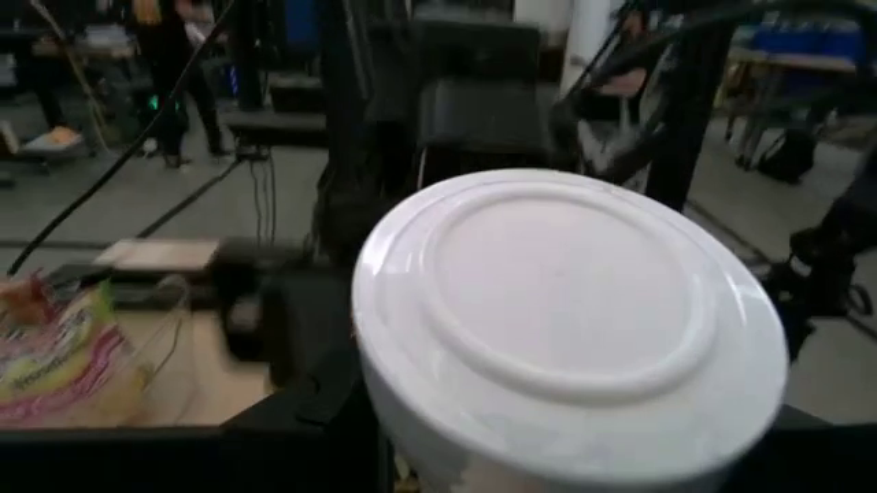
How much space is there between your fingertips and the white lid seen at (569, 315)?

About 46 millimeters straight-line.

